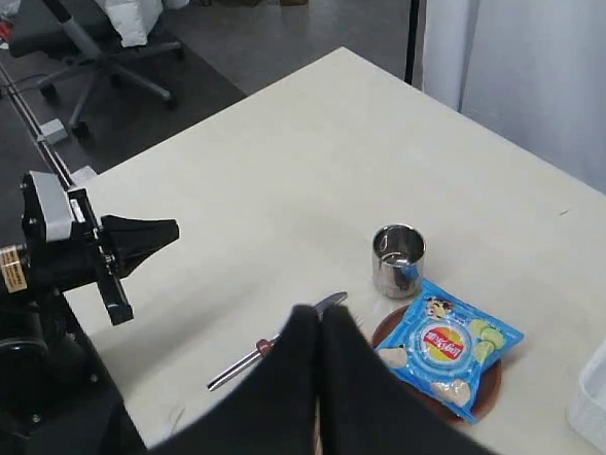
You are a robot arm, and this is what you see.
Tell me how much more distant point 15,45 is than point 504,370. Answer in m. A rough figure will do. Number only.
=> 1.25
the depth at point 168,343 (m)? A rough figure will do. Number only.
=> 0.67
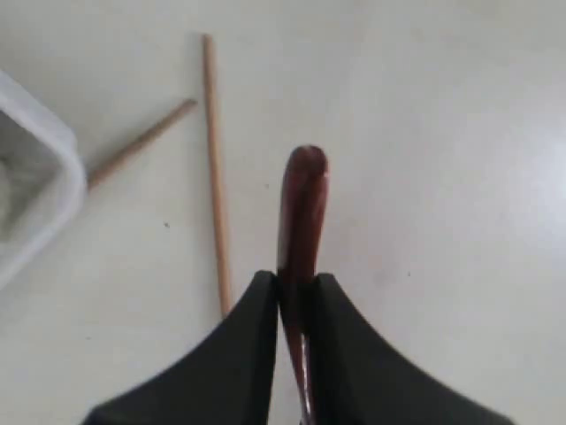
the depth at point 34,364 (m)? A rough figure will do. Number only.
=> 0.24
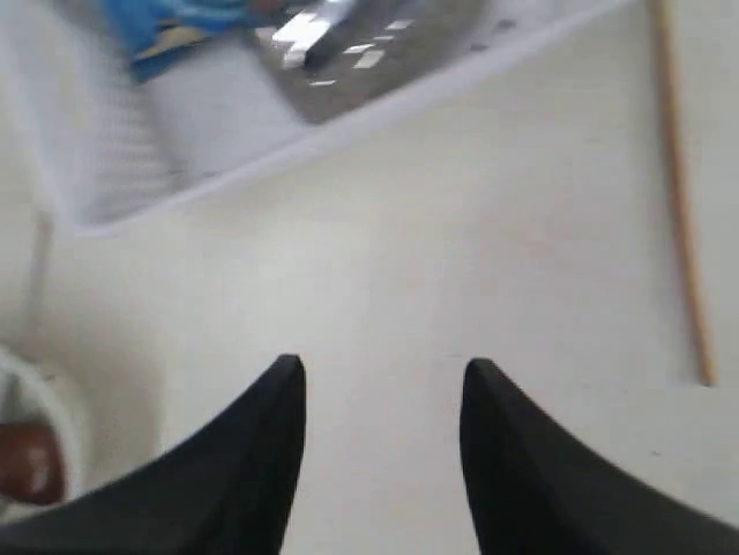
the depth at point 470,491 (m)? A rough figure will do. Number only.
=> 0.11
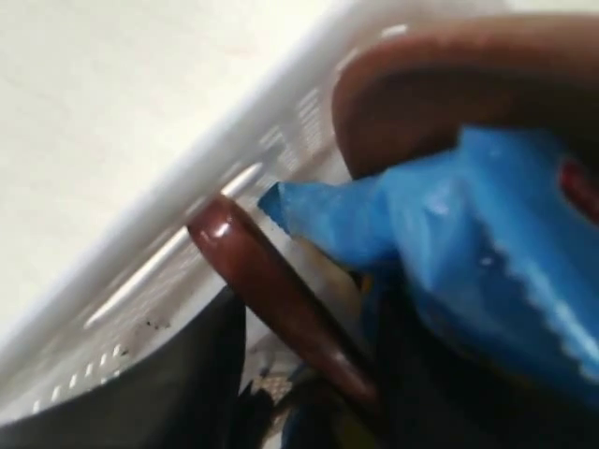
the depth at point 452,418 (m)? A rough figure will do. Number only.
=> 0.06
